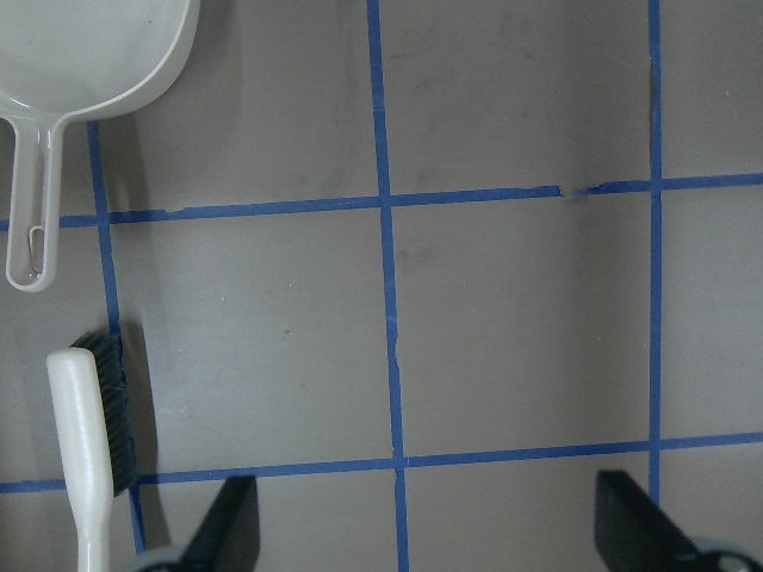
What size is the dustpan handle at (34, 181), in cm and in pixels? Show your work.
Actual size ≈ 12.5 cm
Endpoints: (31, 291), (37, 121)
Apparent size = √((37 − 31)² + (291 − 121)²) = 170 px
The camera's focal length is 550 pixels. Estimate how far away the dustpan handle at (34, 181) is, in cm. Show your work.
Distance from the camera = focal length × actual size / apparent size = 550 × 12.5 / 170 = 40.4 cm
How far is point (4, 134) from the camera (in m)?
0.467
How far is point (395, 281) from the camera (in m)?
0.490
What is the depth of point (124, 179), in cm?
47.3
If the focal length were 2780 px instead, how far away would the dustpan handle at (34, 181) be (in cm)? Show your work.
Distance from the camera = focal length × actual size / apparent size = 2780 × 12.5 / 170 = 204.4 cm
